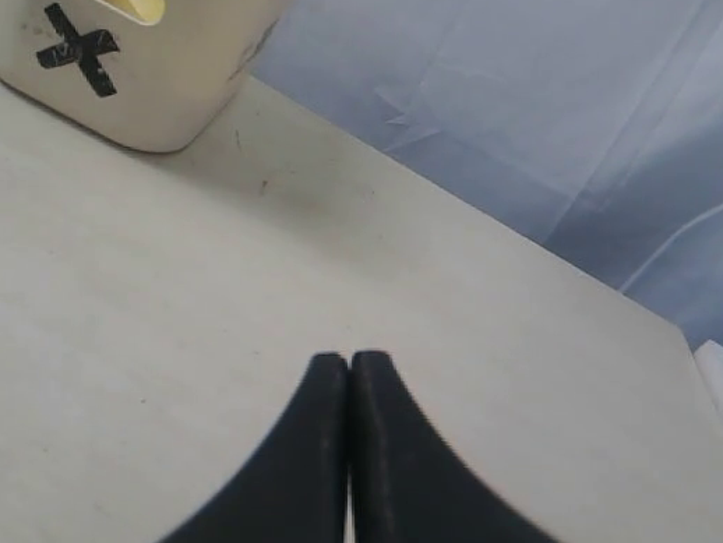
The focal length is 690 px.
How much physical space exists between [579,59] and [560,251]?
0.23 metres

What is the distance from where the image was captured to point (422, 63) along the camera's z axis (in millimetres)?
753

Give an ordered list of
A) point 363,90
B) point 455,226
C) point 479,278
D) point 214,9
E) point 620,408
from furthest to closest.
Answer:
point 363,90 → point 455,226 → point 479,278 → point 620,408 → point 214,9

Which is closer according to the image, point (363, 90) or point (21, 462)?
point (21, 462)

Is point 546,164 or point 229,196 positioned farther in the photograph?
point 546,164

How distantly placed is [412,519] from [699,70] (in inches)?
28.97

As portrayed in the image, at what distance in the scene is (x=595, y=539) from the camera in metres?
0.42

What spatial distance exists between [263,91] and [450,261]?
246 mm

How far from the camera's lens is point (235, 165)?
52.3cm

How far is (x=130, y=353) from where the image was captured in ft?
1.13

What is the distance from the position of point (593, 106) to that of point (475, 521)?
0.73m

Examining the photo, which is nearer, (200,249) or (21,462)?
(21,462)

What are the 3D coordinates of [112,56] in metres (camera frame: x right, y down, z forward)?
(-0.156, -0.135, 0.422)

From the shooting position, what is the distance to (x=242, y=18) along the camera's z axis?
426 millimetres

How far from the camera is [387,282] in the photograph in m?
0.51

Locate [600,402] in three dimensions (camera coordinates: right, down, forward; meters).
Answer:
(0.180, 0.098, 0.534)

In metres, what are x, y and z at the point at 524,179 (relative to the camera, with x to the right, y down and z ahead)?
(0.187, -0.106, 0.789)

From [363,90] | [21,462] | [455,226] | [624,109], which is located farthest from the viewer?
[363,90]

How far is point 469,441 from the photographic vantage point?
42.4 centimetres

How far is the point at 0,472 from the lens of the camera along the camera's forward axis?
0.892 feet

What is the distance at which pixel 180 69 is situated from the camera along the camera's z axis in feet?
1.41

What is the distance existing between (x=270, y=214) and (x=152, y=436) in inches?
8.50

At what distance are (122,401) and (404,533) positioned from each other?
28.0cm
